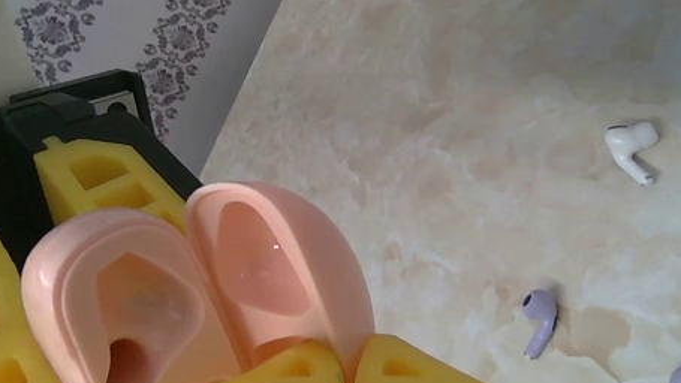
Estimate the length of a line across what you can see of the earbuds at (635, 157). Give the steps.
Real span ≈ 2.8 cm
Edges: (630, 125), (639, 182)
Apparent span = sqrt((639 - 630)^2 + (182 - 125)^2) = 58 px
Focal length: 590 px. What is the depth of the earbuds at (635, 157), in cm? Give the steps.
Depth = focal length * real span / apparent span = 590 * 2.8 / 58 = 28.5 cm
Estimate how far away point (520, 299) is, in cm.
30.1
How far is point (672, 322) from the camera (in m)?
0.242
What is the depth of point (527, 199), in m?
0.321
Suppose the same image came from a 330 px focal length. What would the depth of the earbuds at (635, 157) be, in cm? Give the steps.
Depth = focal length * real span / apparent span = 330 * 2.8 / 58 = 15.9 cm
